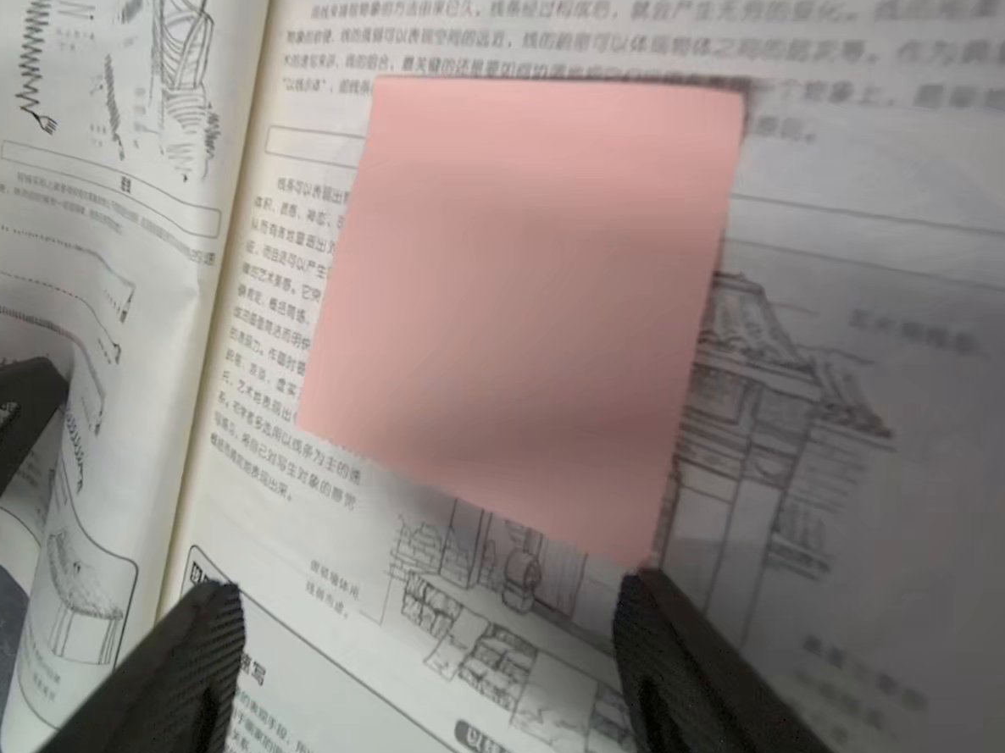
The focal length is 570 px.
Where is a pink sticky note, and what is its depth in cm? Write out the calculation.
Location: (526, 310)
Endpoints: (334, 251), (698, 333)
Span in the image = √((698 - 334)² + (333 - 251)²) = 373 px
Real span ≈ 8.0 cm
Depth = focal length × real span / span in the image = 570 × 8.0 / 373 = 12.2 cm
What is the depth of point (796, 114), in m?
0.09
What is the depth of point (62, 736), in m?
0.06
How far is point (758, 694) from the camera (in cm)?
6.8
